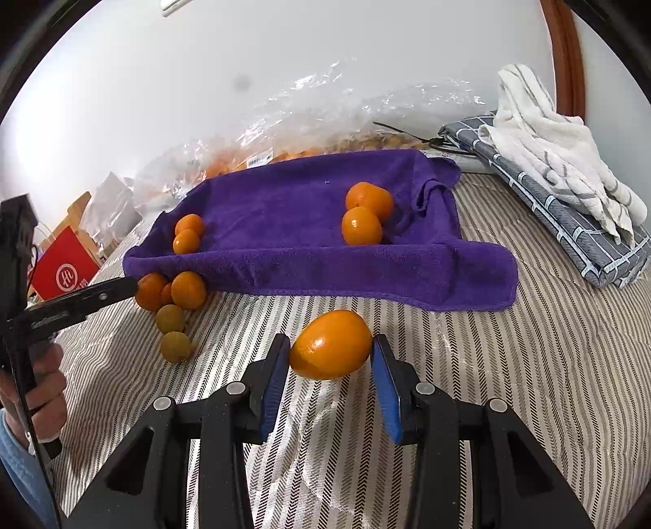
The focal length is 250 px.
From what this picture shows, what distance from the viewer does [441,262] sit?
14.1cm

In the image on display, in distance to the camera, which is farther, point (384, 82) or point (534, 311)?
point (384, 82)

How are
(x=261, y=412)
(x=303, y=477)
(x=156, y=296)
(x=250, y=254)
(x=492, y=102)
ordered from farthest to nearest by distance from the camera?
(x=492, y=102), (x=156, y=296), (x=250, y=254), (x=303, y=477), (x=261, y=412)

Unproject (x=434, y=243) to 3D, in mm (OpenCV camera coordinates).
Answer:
(64, -20, 143)

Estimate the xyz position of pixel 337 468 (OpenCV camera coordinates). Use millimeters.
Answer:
(3, 93, 96)

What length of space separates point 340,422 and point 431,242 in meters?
0.117

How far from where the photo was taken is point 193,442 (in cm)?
11.2

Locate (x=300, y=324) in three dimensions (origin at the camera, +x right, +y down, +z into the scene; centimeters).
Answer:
(-2.1, 3.2, 16.9)

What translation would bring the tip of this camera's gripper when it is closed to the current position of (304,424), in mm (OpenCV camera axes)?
(-15, 43, -11)

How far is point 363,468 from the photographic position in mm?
94

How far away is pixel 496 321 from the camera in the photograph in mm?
136

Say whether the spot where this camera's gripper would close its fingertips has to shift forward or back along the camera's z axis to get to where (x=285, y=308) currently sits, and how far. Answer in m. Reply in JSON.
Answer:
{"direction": "forward", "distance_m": 0.053}

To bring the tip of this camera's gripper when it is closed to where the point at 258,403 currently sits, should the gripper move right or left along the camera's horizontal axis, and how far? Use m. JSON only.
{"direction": "left", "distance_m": 0.024}

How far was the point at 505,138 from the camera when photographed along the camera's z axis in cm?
20.1

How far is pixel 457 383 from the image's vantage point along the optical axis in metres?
0.117

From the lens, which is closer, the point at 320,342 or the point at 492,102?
the point at 320,342

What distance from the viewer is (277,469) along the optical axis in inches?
3.88

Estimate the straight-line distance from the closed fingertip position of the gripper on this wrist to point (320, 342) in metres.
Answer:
0.031

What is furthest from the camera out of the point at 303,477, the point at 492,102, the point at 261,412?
the point at 492,102

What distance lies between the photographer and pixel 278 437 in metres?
0.114

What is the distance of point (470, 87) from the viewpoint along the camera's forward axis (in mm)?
256

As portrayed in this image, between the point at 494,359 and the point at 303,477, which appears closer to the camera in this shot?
the point at 303,477

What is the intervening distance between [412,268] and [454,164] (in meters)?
0.195

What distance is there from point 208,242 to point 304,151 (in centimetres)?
21.4

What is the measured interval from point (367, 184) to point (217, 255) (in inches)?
5.47

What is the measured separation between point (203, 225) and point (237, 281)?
0.458 feet

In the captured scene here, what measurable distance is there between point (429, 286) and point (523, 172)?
0.178m
